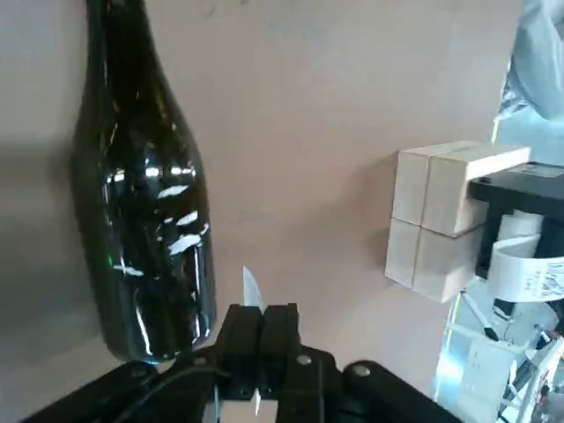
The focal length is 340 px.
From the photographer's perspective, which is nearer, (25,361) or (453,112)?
(25,361)

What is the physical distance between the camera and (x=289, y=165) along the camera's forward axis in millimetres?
360

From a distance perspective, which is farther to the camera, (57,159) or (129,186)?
(57,159)

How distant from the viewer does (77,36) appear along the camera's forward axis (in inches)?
8.68

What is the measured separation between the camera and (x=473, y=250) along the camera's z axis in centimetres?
47.4

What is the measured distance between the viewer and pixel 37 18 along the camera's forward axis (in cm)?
20.7

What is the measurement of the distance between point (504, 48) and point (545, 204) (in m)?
0.37

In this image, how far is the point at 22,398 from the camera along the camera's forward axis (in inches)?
10.32

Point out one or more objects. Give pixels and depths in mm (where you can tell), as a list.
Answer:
- label (252, 287)
- bottle (145, 211): 201 mm

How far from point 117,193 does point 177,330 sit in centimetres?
10.1

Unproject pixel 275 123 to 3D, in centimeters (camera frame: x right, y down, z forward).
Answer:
(-0.9, -9.0, 33.5)

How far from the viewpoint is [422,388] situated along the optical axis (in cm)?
78.5

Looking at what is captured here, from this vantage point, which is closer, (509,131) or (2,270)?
(2,270)

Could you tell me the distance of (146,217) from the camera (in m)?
0.20

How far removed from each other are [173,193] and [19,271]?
134 millimetres

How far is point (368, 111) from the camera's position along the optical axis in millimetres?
413

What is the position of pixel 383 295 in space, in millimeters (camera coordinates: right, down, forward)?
(162, 132, 557)

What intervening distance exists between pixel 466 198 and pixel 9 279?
1.508ft
